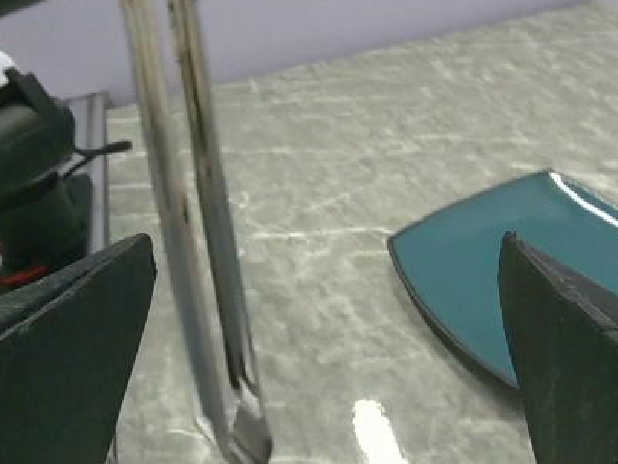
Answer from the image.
Estimate the left/right move needed to align the gripper with the teal plate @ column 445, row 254. -> 8.0cm right.
What is the projected distance from the fingertips to the teal plate along the approach direction? -> Approx. 16.0cm.
